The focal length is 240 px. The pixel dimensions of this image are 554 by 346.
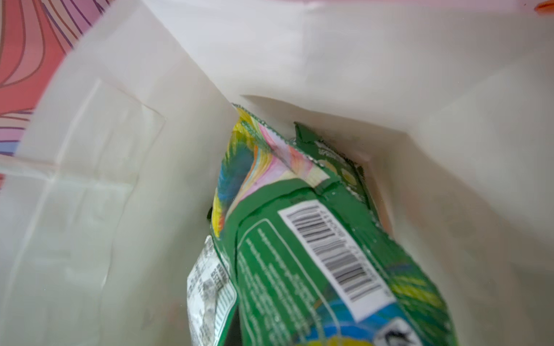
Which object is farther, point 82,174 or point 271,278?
point 82,174

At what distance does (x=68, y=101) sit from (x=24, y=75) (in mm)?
482

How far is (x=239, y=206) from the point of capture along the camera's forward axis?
0.090 meters

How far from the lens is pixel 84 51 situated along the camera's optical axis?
0.266 ft

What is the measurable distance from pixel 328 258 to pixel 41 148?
11.2cm

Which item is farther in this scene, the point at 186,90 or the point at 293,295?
the point at 186,90

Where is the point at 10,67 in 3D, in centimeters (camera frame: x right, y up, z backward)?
(-44.2, 16.5, -36.2)

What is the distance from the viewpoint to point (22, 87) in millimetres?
386

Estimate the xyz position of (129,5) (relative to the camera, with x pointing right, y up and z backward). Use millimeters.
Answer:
(-48, 50, -75)

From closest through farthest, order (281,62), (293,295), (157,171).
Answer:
(293,295) → (281,62) → (157,171)

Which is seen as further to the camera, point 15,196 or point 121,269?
point 121,269

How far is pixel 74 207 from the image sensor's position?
0.099m

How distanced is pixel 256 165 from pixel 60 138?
0.080 metres

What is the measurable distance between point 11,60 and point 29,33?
0.169 feet

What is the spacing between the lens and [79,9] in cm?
41.5

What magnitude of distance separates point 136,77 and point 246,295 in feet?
0.297

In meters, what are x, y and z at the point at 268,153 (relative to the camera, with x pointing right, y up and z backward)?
(-0.004, 0.008, -0.106)

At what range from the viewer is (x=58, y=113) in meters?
0.087

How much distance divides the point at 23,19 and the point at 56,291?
485mm

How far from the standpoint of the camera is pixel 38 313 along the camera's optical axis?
0.324 feet

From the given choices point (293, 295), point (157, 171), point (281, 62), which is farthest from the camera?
point (157, 171)

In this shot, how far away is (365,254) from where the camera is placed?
0.075m

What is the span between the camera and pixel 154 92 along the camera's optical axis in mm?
105
